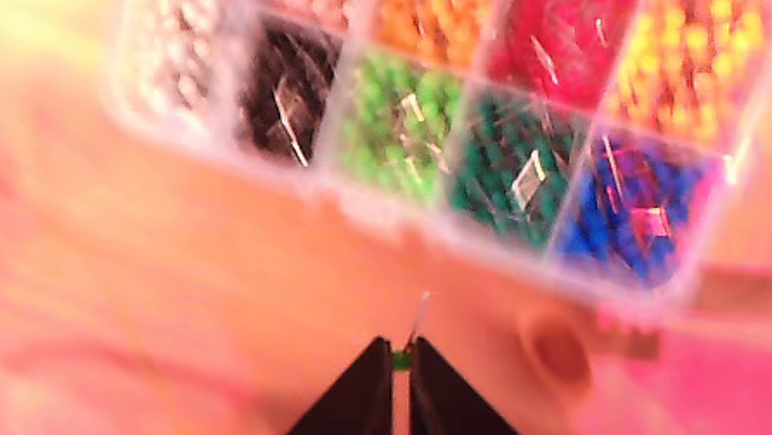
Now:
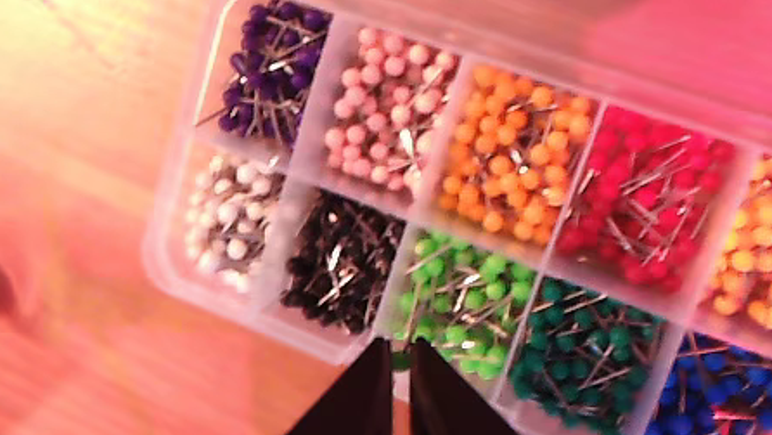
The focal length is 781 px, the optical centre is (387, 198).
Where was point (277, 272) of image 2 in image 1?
[228, 106]
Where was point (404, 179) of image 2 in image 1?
[341, 8]
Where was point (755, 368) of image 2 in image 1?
[663, 166]
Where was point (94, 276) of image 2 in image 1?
[54, 127]
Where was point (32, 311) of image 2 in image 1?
out of view
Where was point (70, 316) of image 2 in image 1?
[35, 167]
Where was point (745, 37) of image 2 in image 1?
out of view
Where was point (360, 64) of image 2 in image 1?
out of view
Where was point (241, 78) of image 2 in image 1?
out of view
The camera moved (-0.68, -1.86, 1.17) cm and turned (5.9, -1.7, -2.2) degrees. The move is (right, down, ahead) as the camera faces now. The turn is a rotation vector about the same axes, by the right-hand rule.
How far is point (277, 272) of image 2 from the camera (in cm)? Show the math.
In image 1: (228, 106)
Lens distortion: small
Corrected for the turn = (228, 106) rotated by (-5.9, 1.7, 2.2) degrees = (255, 182)
Shift in y = 182 - 272 = -90 px
Pixels from centre = 182 - 198 = -16 px
Depth = (focal length * move down - pixels from centre * move ahead) / shift = (781 * (-1.86) - (-16) * 1.17) / (-90) = (-1452.66 - (-18.72)) / (-90) = -1433.94 / (-90) = 15.9 cm
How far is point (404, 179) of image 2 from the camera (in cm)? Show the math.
In image 1: (341, 8)
Lens distortion: small
Corrected for the turn = (341, 8) rotated by (-5.9, 1.7, 2.2) degrees = (371, 90)
Shift in y = 90 - 179 = -89 px
Pixels from centre = 90 - 198 = -108 px
Depth = (focal length * move down - pixels from centre * move ahead) / shift = (781 * (-1.86) - (-108) * 1.17) / (-89) = (-1452.66 - (-126.36)) / (-89) = -1326.3 / (-89) = 14.9 cm
